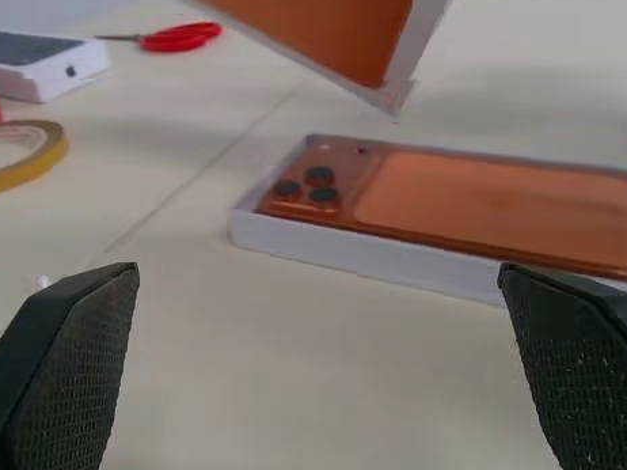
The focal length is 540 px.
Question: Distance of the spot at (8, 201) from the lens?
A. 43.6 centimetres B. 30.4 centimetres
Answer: B. 30.4 centimetres

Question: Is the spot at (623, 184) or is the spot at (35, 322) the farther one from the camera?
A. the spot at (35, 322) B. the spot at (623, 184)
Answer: B. the spot at (623, 184)

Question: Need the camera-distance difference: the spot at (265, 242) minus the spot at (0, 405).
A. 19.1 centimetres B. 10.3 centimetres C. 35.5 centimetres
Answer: A. 19.1 centimetres

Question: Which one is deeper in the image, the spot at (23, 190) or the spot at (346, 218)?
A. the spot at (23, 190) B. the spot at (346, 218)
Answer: A. the spot at (23, 190)

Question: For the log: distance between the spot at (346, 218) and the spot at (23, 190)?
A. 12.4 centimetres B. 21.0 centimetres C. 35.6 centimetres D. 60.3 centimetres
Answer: B. 21.0 centimetres

